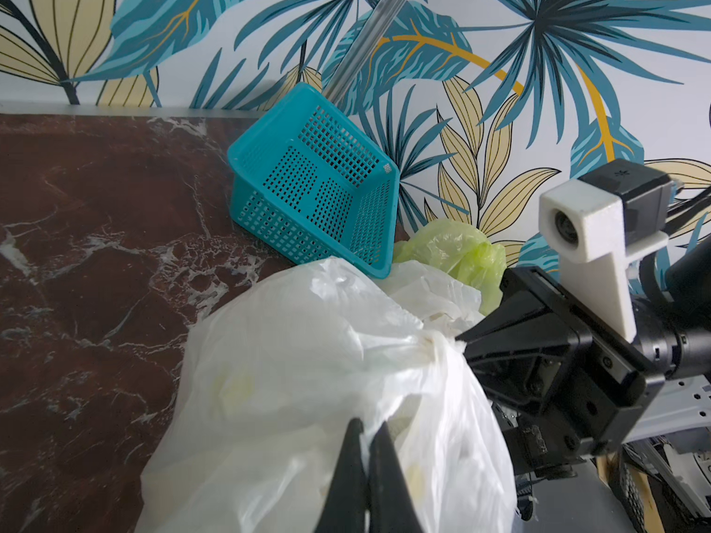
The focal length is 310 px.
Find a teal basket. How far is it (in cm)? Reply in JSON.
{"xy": [316, 185], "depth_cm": 64.2}
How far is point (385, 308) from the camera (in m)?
0.135
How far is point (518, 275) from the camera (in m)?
0.225
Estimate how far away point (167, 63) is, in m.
0.468
